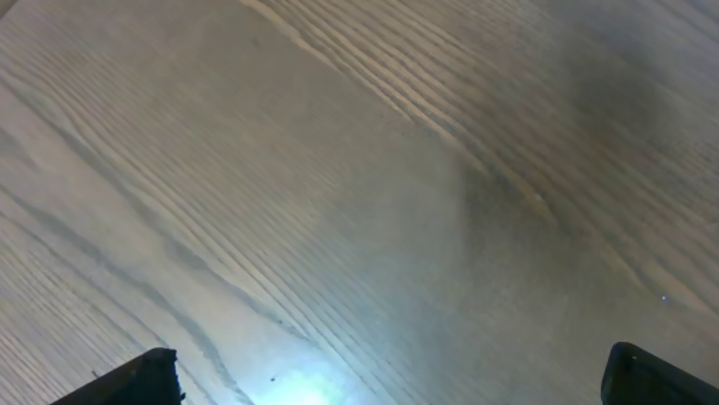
| depth at the point at [574, 372] (millimetres) | 303 |
| estimated depth of the point at [625, 312] (millimetres) | 305 |
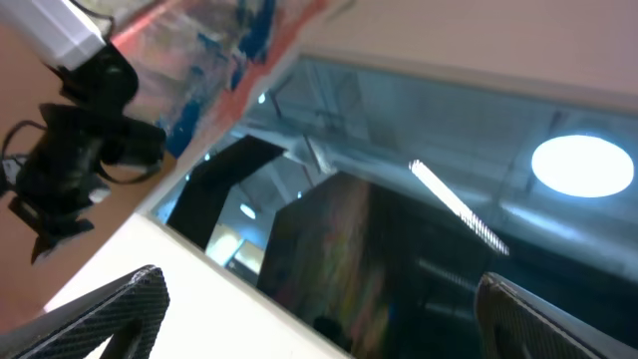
| depth at the point at [316, 109] (millimetres) | 2003 |
| estimated depth of the point at [268, 78] (millimetres) | 1440 |
